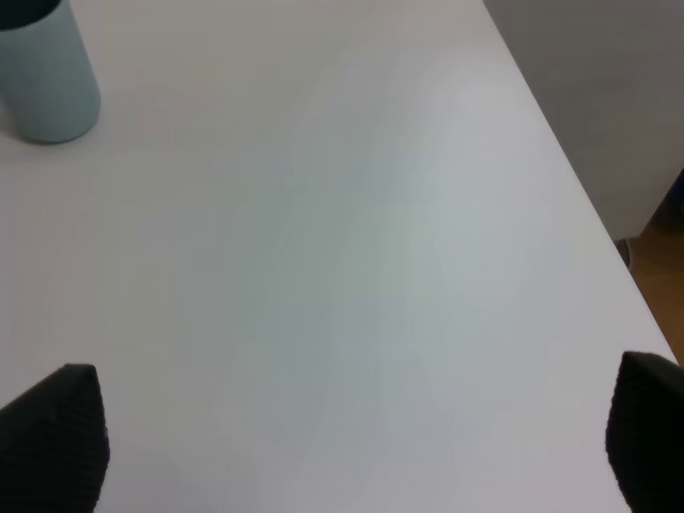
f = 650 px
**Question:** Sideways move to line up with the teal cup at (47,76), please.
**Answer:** Taken left-right from the claw, the teal cup at (47,76) is located 18cm to the left.

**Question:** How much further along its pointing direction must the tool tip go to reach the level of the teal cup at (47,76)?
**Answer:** The approach-axis offset between the TCP and the teal cup at (47,76) is 34cm.

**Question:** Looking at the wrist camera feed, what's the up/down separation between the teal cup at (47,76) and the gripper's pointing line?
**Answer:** To bring the jaws onto the teal cup at (47,76) vertically in the wrist view, the gripper should travel 2cm up.

